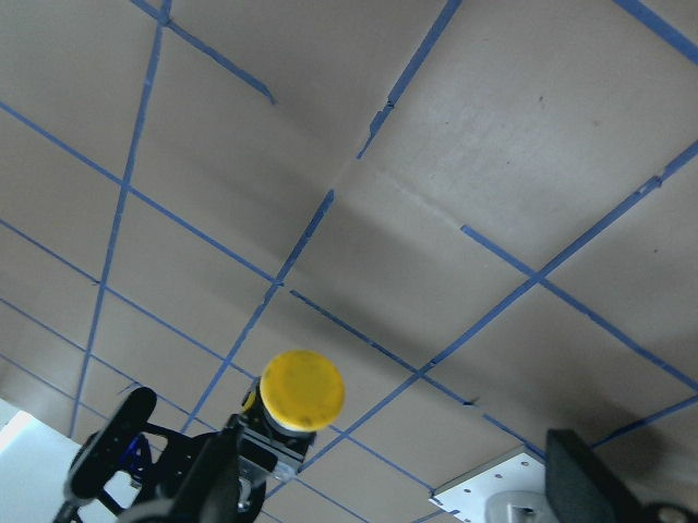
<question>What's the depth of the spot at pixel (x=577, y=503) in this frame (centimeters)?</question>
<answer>12.5</answer>
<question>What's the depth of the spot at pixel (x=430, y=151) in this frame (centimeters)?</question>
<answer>51.2</answer>
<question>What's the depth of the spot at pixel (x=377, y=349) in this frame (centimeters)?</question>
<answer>72.2</answer>
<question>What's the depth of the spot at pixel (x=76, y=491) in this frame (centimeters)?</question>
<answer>37.3</answer>
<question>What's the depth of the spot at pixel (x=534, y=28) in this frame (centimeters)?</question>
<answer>41.6</answer>
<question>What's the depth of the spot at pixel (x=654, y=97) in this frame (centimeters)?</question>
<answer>41.9</answer>
